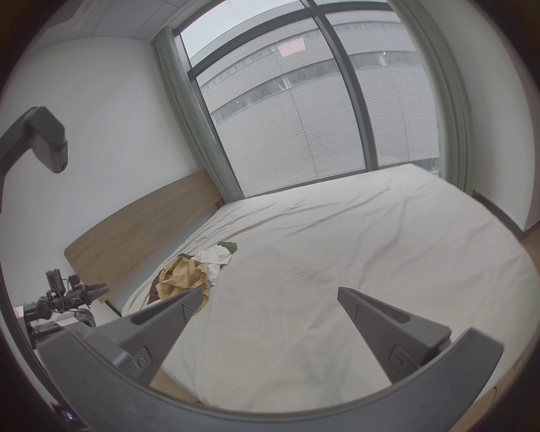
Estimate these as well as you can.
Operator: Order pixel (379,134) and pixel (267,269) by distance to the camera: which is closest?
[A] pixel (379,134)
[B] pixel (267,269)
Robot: [B] pixel (267,269)
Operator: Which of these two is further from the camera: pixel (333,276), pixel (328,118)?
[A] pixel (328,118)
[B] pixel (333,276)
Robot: [A] pixel (328,118)
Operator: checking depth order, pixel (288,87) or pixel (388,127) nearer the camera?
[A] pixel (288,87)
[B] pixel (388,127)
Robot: [B] pixel (388,127)
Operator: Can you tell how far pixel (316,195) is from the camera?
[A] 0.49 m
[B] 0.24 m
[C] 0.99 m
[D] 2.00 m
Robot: [C] 0.99 m
